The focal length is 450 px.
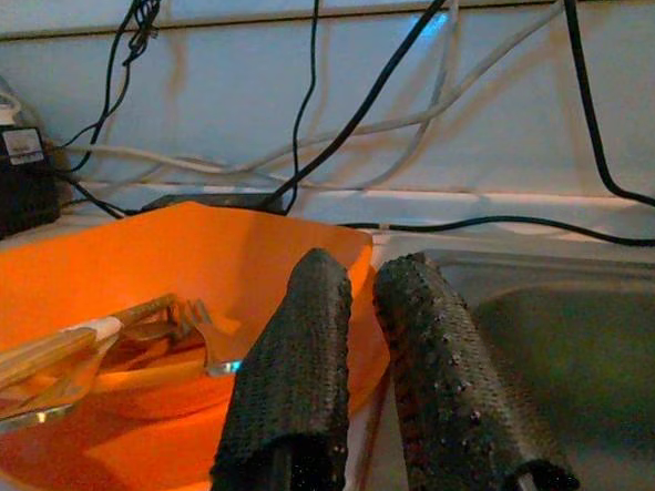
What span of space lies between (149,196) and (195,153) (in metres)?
0.077

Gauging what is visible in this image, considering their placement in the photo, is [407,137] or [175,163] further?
[175,163]

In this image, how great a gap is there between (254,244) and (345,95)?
0.602 ft

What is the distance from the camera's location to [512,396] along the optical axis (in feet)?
0.199

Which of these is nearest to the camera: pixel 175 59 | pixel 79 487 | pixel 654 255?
pixel 79 487

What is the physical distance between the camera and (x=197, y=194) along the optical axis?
47.1 centimetres

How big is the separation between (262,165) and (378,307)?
37.0cm

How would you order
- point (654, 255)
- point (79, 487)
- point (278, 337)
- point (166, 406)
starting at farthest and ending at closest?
point (654, 255) > point (166, 406) > point (79, 487) > point (278, 337)

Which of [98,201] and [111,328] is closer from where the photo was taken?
[111,328]

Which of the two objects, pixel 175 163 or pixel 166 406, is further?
pixel 175 163

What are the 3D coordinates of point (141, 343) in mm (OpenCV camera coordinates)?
(-98, 51, 235)

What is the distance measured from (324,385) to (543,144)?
0.380 m

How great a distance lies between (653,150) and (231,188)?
0.384 m

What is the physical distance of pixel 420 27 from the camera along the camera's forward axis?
1.024ft

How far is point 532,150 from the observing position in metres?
0.380

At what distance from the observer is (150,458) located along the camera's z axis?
0.167 meters

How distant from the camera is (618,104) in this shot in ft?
1.138

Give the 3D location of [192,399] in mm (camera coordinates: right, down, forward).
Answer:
(-54, 62, 179)

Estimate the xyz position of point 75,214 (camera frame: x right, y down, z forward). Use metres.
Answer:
(-0.287, -0.035, 0.507)

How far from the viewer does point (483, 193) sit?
1.341ft

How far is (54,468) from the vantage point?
0.522 ft

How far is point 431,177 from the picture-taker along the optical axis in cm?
41.7

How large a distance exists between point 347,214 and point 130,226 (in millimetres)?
210
